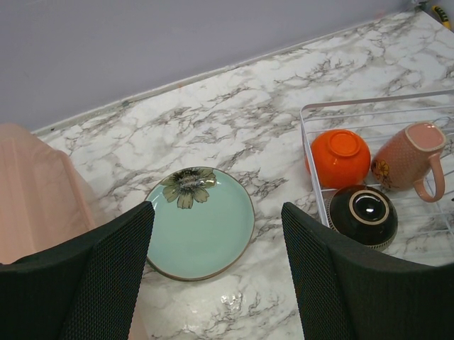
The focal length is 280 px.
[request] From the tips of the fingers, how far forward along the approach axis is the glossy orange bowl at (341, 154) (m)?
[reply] About 0.227m.
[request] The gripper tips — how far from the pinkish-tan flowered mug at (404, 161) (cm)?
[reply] About 37.3cm.
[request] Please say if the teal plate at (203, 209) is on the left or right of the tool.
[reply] Left.
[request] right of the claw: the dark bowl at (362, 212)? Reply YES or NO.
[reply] YES.
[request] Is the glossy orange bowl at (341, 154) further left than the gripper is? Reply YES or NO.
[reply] NO.
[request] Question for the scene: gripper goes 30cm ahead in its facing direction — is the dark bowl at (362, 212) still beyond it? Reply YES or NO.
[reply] NO.
